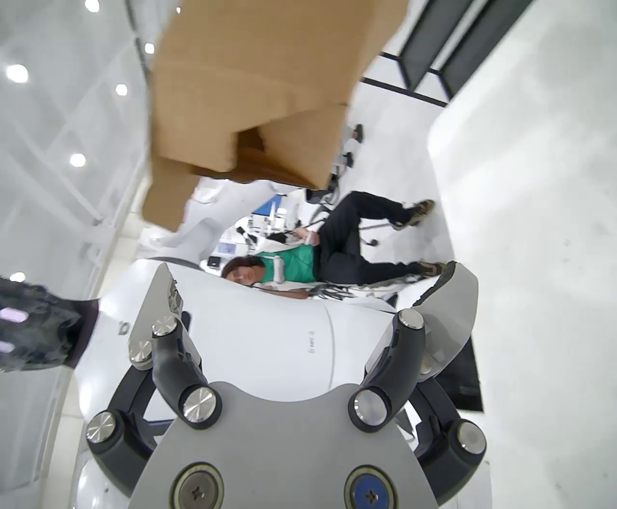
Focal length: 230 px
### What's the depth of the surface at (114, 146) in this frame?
375.4 centimetres

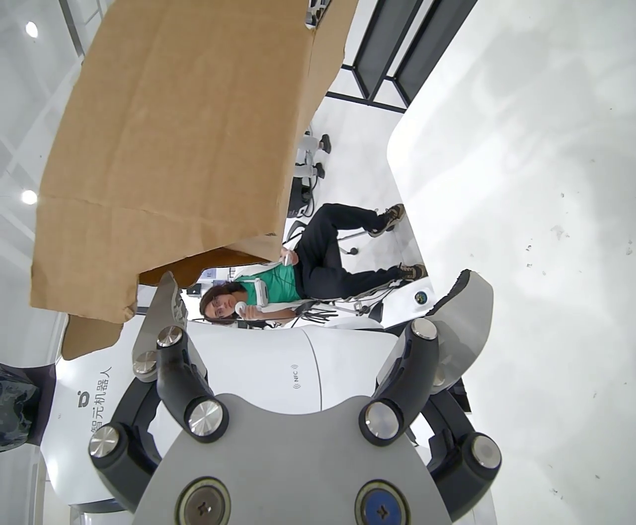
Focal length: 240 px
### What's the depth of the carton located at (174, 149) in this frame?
9.6 centimetres

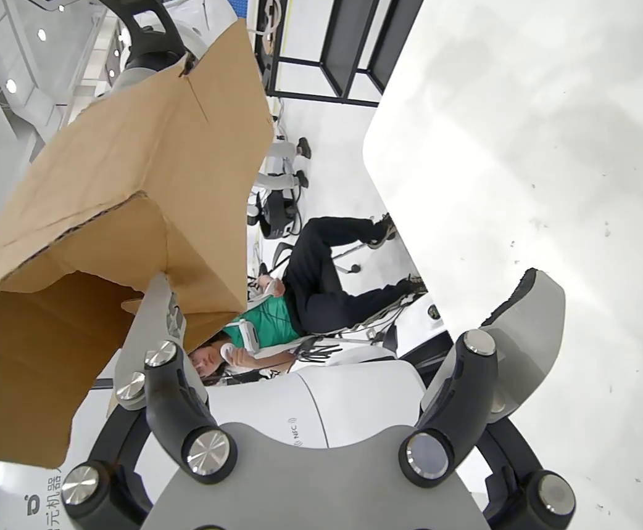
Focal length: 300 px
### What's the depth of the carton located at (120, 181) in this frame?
10.6 centimetres

